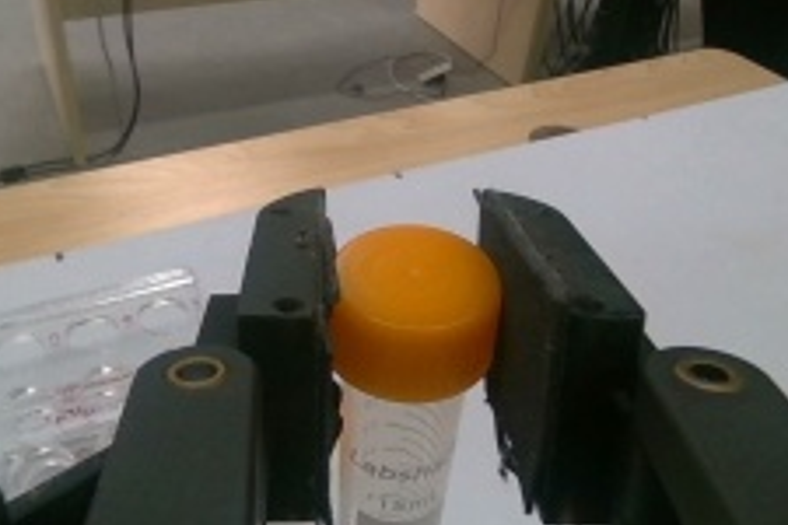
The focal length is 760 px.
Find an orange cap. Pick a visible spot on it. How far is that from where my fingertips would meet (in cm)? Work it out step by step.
Where the fingertips would meet: at (392, 258), depth ≈ 11.2 cm
Orange cap: at (415, 316), depth ≈ 9.0 cm
Forward = object depth - fingertip depth = 9.0 - 11.2 = -2.2 cm
Right of the fingertips ≈ 0.1 cm
Down from the fingertips ≈ 0.7 cm
Straight-line distance = sqrt(forward^2 + right^2 + down^2) = sqrt((-2.2)^2 + 0.1^2 + 0.7^2) = 2.3 cm
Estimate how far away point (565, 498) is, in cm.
8.1
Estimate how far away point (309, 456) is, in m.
0.079
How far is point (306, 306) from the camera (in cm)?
7.9
